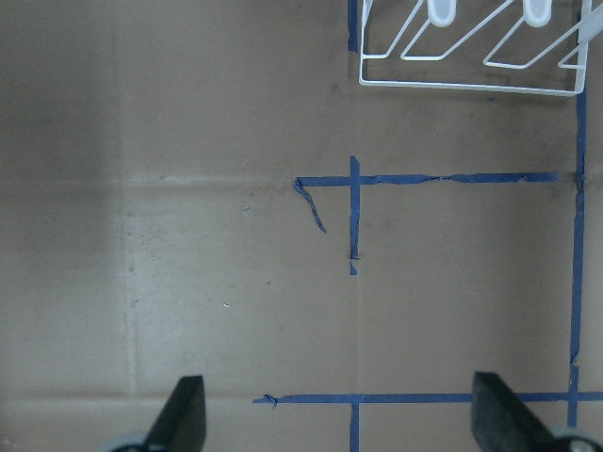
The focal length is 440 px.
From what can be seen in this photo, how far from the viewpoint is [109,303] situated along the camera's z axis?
1.583 ft

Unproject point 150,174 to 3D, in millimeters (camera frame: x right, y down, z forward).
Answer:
(-165, -55, 472)

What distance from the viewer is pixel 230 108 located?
465 mm

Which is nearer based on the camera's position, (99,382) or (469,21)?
(469,21)

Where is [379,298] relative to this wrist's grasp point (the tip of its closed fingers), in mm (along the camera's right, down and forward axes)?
(70, 22, 315)

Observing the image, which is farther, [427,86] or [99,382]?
[99,382]

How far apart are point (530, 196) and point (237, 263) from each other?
0.321m

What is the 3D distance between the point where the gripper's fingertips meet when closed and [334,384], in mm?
345

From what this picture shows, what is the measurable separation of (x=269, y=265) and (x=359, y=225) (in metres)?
0.106

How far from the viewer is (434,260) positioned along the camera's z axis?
47.1cm

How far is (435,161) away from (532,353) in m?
0.235

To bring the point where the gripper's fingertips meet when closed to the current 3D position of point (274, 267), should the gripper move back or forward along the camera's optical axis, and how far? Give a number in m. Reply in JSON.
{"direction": "forward", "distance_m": 0.316}

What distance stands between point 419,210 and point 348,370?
191 millimetres

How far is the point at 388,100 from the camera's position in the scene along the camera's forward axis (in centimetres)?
46.1

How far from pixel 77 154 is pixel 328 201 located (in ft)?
0.901

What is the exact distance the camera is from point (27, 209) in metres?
0.477

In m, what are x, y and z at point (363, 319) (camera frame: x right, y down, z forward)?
(0.065, 0.102, 0.477)

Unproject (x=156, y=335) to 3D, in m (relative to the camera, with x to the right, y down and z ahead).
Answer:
(-0.162, 0.121, 0.484)

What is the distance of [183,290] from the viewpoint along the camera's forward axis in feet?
1.574

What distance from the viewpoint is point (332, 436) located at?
48.7 cm

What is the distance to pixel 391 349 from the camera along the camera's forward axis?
479 millimetres

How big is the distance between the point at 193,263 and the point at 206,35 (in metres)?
0.242

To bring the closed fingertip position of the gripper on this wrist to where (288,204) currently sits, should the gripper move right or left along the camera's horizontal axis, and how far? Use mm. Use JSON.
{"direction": "left", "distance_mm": 28}

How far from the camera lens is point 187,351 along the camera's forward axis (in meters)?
0.485
